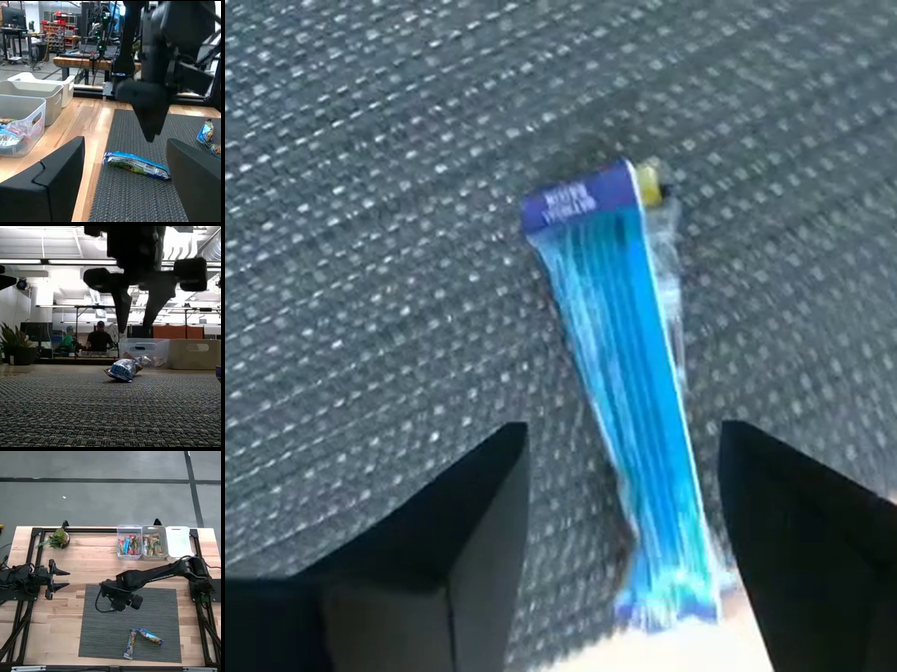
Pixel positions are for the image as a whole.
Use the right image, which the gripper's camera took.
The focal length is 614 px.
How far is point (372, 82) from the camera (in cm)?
15.9
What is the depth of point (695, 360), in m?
0.186
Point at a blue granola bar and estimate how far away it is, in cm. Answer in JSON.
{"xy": [624, 394], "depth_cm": 16.2}
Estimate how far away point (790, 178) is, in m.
0.178
